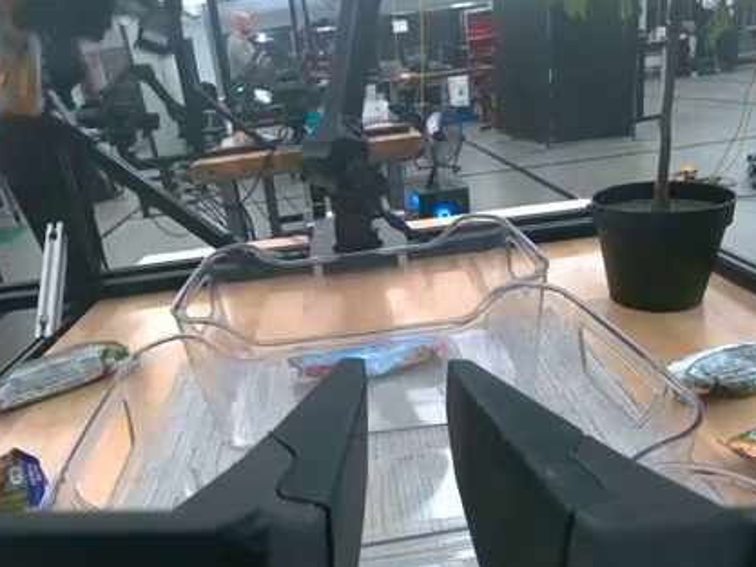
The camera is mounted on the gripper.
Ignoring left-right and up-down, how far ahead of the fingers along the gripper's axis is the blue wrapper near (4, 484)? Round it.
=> 20 cm along the approach axis.
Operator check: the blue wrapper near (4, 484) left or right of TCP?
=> I'm going with left.
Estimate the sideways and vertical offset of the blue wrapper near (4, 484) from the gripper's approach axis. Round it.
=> Shift 23 cm to the left and 18 cm down.
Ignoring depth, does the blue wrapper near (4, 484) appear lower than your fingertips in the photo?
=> Yes.
